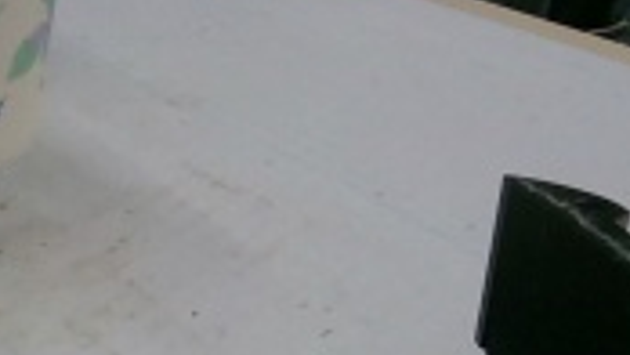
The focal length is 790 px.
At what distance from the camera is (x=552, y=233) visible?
0.336 feet

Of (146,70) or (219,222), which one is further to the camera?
(146,70)

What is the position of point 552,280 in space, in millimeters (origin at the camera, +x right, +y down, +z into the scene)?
(28, 13, 102)

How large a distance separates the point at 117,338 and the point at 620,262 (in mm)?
191

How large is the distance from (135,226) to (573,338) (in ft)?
0.744

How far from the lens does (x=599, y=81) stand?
1.466ft

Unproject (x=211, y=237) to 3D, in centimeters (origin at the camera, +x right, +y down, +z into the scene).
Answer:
(-4.0, 2.3, 30.1)

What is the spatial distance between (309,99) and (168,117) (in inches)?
2.82

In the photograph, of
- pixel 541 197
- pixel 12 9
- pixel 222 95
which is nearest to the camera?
pixel 541 197

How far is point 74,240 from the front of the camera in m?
0.290

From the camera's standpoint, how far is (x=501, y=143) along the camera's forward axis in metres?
0.385

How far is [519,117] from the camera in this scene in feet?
1.335

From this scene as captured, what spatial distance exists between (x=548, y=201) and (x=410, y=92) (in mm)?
321

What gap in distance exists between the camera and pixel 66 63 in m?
0.419

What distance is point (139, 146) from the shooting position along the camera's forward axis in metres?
0.352

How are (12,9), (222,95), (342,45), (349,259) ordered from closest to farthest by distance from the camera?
(12,9) < (349,259) < (222,95) < (342,45)

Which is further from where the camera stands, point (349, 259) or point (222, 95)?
point (222, 95)

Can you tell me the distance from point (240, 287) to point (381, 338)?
51mm

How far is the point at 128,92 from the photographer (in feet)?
1.299

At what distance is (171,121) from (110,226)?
0.087 meters

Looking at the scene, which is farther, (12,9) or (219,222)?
(219,222)

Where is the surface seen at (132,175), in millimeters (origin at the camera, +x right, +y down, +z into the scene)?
(-78, -1, 332)

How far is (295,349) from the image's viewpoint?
25.7 cm
